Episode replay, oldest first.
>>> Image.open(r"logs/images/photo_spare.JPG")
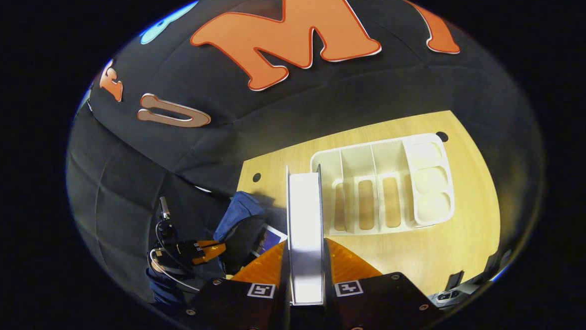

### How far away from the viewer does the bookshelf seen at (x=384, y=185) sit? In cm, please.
The depth is 44.9 cm.

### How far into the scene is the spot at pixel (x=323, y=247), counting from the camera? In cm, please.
Roughly 11.8 cm from the viewpoint.

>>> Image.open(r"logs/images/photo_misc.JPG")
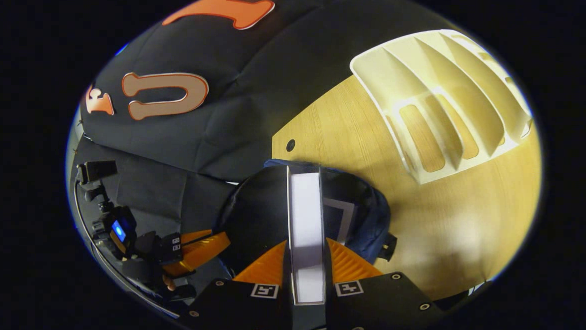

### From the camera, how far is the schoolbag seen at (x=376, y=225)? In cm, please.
The depth is 26.3 cm.

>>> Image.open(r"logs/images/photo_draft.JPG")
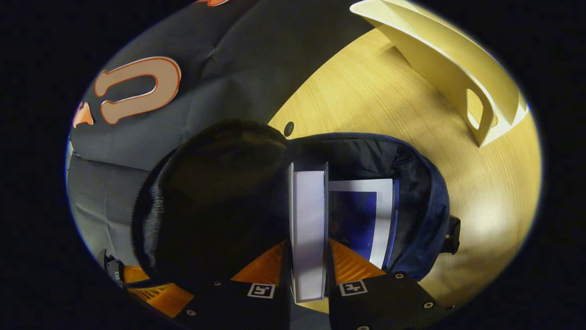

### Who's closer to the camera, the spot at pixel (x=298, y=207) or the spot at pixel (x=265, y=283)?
The spot at pixel (x=265, y=283) is nearer the lens.

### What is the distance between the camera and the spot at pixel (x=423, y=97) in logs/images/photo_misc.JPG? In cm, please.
Around 24.1 cm.

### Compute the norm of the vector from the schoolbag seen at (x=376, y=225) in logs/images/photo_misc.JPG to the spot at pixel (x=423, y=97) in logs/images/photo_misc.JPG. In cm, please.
That's roughly 33.7 cm.

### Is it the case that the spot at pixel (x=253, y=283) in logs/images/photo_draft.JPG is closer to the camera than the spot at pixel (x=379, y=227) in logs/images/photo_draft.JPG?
Yes

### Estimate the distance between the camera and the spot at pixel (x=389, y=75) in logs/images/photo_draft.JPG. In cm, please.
Looks like 23.5 cm.

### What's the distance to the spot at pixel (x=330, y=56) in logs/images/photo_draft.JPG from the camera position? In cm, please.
The depth is 37.6 cm.

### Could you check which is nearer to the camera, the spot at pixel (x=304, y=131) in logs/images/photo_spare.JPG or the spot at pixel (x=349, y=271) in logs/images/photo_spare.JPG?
The spot at pixel (x=349, y=271) in logs/images/photo_spare.JPG sits closer.

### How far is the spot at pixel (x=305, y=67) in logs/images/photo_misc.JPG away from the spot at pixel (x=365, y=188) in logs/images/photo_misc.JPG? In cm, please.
40.7 cm or so.

